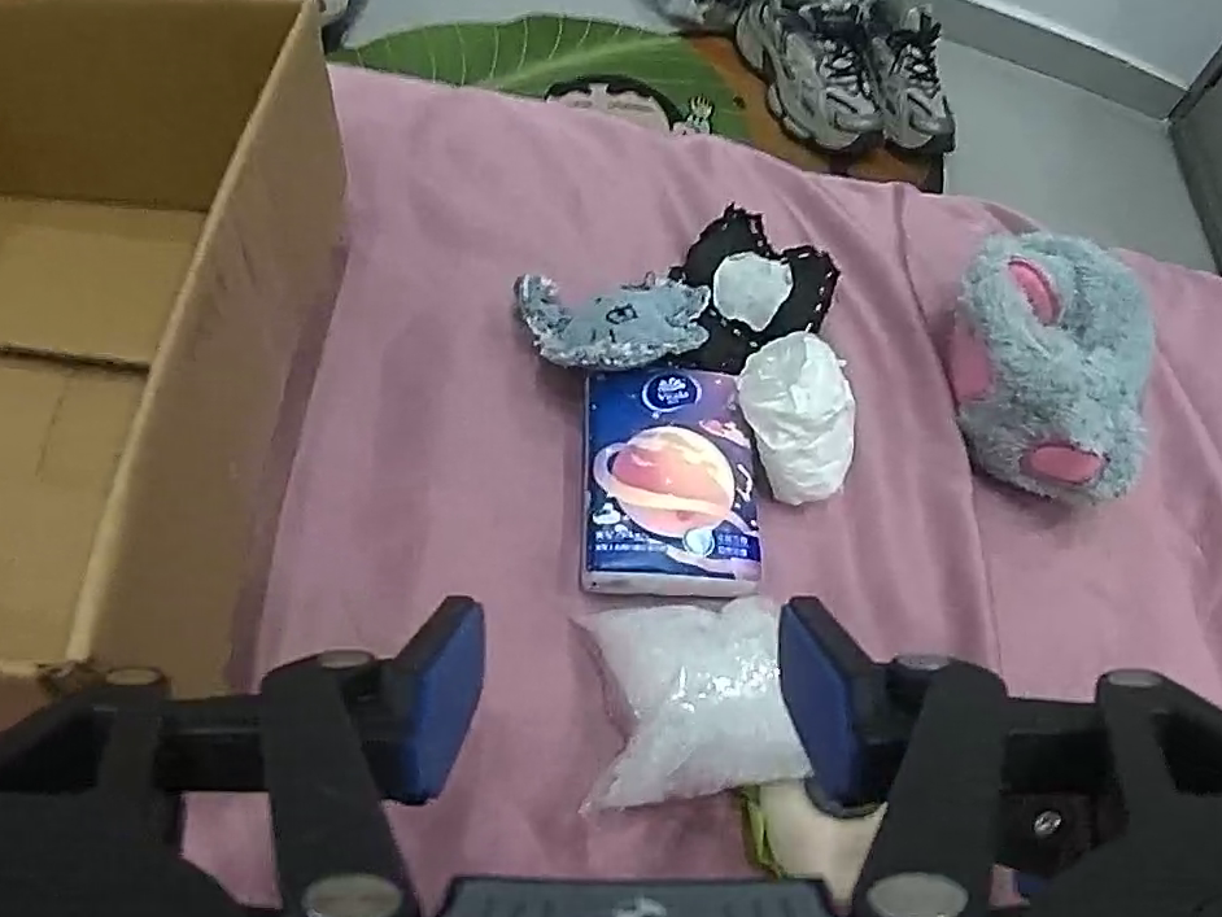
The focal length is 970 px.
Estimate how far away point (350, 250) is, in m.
0.323
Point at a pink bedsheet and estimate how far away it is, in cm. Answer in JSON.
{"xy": [1166, 627], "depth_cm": 30.7}
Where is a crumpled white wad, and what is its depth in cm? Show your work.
Position in the image: (799, 419)
Edges: (777, 339), (827, 500)
Size in pixels = sqrt((827 - 777)^2 + (500 - 339)^2) = 169 px
Physical size ≈ 5.3 cm
Distance = focal length * physical size / size in pixels = 970 * 5.3 / 169 = 30.4 cm
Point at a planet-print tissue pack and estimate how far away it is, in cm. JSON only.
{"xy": [670, 490], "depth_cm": 28.1}
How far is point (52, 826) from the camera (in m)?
0.062
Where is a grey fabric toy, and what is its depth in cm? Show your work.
Position in the image: (609, 328)
Edges: (521, 321), (702, 324)
Size in pixels = sqrt((702 - 521)^2 + (324 - 321)^2) = 181 px
Physical size ≈ 5.8 cm
Distance = focal length * physical size / size in pixels = 970 * 5.8 / 181 = 31.1 cm
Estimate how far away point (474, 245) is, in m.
0.334
